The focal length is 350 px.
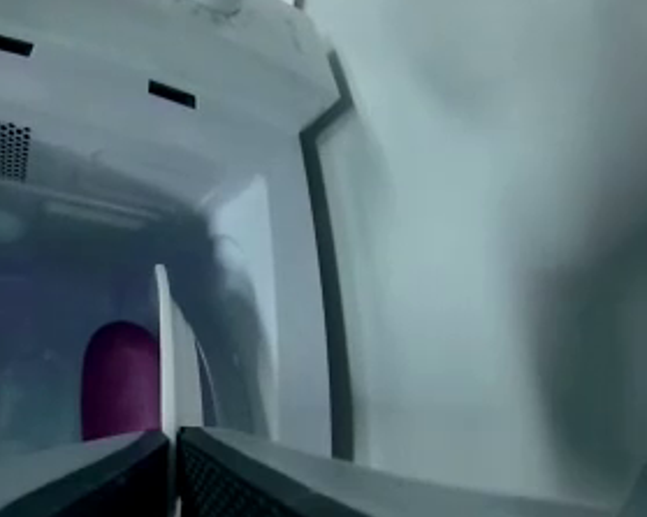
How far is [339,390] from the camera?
179 millimetres

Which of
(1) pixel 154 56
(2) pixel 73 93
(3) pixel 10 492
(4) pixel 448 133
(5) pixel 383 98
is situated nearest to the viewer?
(3) pixel 10 492

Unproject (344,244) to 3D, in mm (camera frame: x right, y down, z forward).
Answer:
(11, -7, 198)

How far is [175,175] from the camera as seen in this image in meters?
0.16

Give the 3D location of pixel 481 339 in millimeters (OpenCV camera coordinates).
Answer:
(63, 31, 143)

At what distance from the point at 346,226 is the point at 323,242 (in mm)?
17

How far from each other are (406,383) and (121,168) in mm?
164

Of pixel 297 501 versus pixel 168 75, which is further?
pixel 168 75

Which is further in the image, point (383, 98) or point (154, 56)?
point (383, 98)

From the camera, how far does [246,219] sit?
18.0cm

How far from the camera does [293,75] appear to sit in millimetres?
177

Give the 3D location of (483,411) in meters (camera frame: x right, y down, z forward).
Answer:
(0.064, 0.057, 0.136)

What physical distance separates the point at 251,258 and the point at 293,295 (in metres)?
0.03

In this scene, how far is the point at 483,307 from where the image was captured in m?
0.14

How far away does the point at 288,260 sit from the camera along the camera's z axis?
0.17 metres

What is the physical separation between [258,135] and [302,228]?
0.06 meters

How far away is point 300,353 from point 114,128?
128mm

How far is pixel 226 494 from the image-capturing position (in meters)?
0.08

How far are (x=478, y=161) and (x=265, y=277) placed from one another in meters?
0.11

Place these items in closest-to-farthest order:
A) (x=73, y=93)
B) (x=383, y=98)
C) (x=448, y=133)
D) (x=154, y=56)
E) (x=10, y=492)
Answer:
(x=10, y=492), (x=73, y=93), (x=154, y=56), (x=448, y=133), (x=383, y=98)

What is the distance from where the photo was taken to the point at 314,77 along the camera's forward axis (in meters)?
0.18

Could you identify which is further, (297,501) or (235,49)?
(235,49)

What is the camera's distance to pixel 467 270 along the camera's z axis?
151 mm
